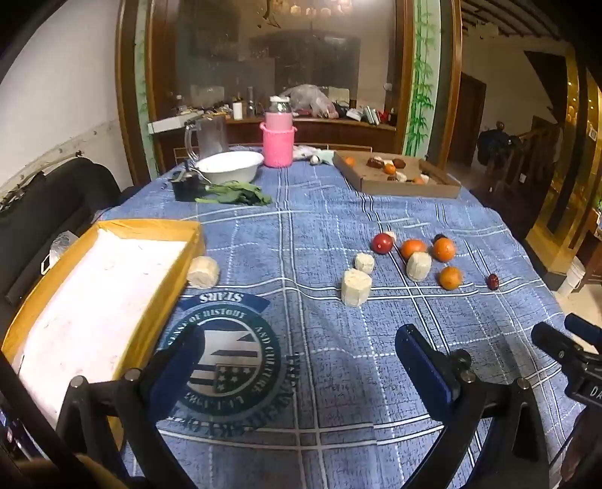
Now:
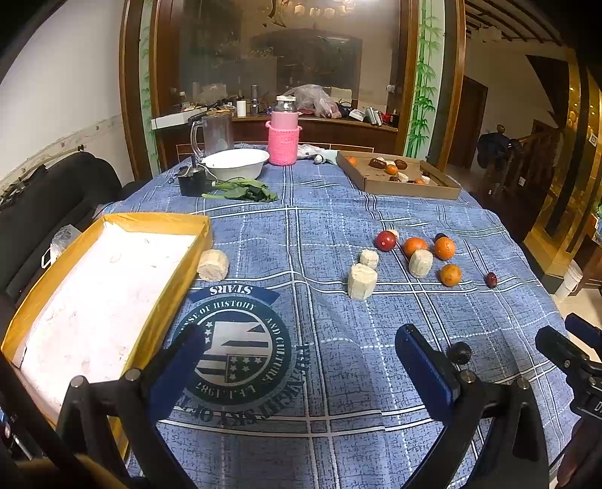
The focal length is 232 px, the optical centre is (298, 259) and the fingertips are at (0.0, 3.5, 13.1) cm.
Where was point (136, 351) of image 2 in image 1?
[124, 360]
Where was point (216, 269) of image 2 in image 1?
[205, 277]
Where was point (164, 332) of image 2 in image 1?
[154, 341]
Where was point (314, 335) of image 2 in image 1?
[305, 345]
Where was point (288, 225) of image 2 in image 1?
[281, 229]
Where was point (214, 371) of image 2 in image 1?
[203, 381]
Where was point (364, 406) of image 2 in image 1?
[355, 420]
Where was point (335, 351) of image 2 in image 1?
[326, 362]
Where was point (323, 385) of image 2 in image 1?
[313, 397]
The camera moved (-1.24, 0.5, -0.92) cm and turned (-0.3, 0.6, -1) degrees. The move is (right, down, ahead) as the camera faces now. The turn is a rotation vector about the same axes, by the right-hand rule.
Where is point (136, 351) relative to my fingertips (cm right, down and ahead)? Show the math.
Match in image 1: (124, 360)
Lens distortion: too large to triangulate
Depth by eye ≈ 13.7 cm
Right of the camera ≈ -12.7 cm
Down from the camera ≈ 7.2 cm
From the fingertips = (right, down, depth) - fingertips = (-12.7, 7.2, 13.7) - (0.0, 3.5, 13.1) = (-12.7, 3.7, 0.6) cm
Is that point where the fingertips would close? no
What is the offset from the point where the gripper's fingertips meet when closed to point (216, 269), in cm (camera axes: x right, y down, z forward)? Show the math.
Match in image 1: (205, 277)
Lens distortion: too large to triangulate
Depth by eye ≈ 24.7 cm
Right of the camera ≈ -9.2 cm
Down from the camera ≈ 1.1 cm
From the fingertips = (right, down, depth) - fingertips = (-9.2, 1.1, 24.7) - (0.0, 3.5, 13.1) = (-9.2, -2.4, 11.6) cm
Is that point where the fingertips would close? no
